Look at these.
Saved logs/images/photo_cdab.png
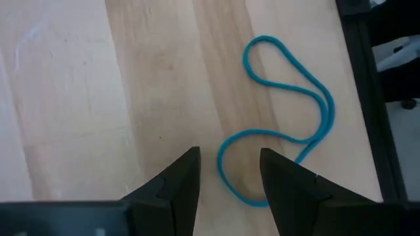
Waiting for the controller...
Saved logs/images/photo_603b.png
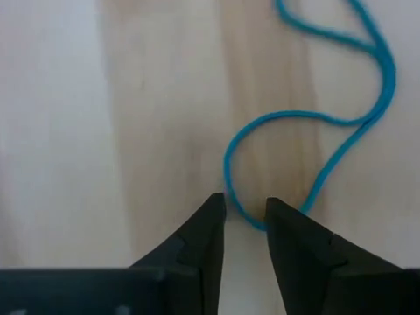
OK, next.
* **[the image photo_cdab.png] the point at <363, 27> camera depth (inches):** 5.4
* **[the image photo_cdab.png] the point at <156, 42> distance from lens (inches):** 4.2
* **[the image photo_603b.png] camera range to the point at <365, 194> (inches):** 4.3
